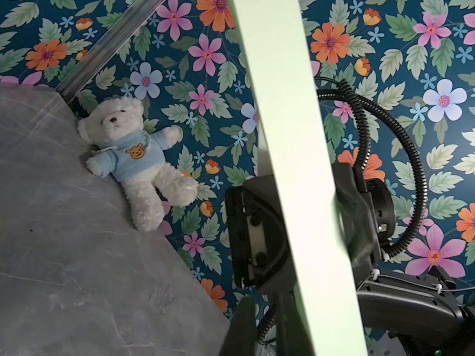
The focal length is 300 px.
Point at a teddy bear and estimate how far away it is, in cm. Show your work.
Position in the image: (129, 155)
Edge pixels: (98, 104), (181, 205)
Size in pixels = sqrt((181 - 98)**2 + (205 - 104)**2) = 131 px
True size ~ 29.7 cm
Distance from the camera = focal length * true size / size in pixels = 300 * 29.7 / 131 = 68.0 cm
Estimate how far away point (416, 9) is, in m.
0.666
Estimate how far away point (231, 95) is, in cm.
75.6
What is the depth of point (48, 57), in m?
0.689
